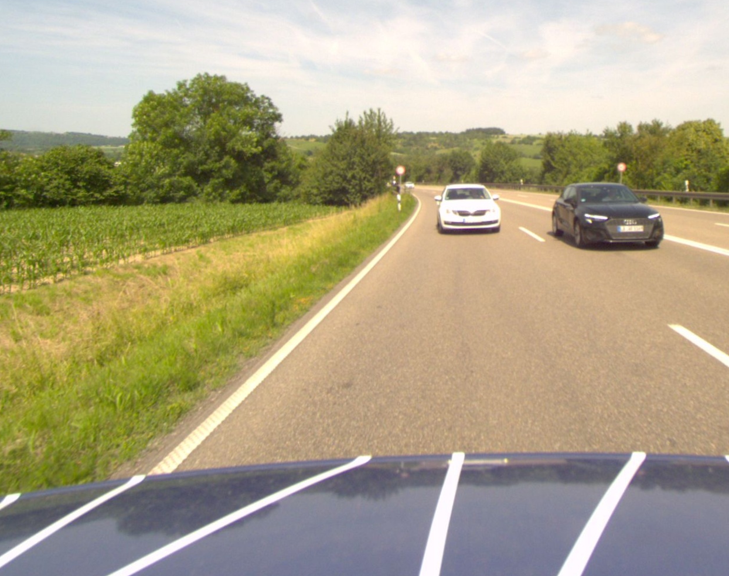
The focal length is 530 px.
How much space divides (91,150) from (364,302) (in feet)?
123

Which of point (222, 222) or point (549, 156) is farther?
point (549, 156)

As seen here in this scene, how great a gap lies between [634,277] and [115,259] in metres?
15.2

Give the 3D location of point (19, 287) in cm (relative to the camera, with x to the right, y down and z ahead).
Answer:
(-730, -17, 1336)

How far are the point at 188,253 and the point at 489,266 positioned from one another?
13.0m

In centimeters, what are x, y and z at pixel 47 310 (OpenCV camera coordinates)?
(-618, 30, 1232)

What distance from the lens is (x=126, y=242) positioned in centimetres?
1943

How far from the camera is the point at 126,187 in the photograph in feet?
130

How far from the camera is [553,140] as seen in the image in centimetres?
5980

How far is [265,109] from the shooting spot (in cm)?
5281

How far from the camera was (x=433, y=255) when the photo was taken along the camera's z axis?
11977 mm

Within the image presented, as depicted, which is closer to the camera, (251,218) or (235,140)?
(251,218)

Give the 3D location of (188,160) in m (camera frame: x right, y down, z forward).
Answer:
(-13.56, -10.27, 44.35)

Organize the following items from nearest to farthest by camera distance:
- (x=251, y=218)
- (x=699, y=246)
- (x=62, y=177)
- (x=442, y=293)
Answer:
(x=442, y=293) → (x=699, y=246) → (x=251, y=218) → (x=62, y=177)

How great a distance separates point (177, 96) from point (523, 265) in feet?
138

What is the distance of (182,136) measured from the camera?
45244 millimetres

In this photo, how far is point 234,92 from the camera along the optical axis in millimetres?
47177

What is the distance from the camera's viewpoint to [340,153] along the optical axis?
159 ft

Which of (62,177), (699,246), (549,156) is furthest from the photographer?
(549,156)

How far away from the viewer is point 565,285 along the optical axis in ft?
26.3

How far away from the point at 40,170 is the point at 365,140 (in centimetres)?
2565

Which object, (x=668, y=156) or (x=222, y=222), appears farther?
(x=668, y=156)

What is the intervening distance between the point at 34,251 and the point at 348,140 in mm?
35521
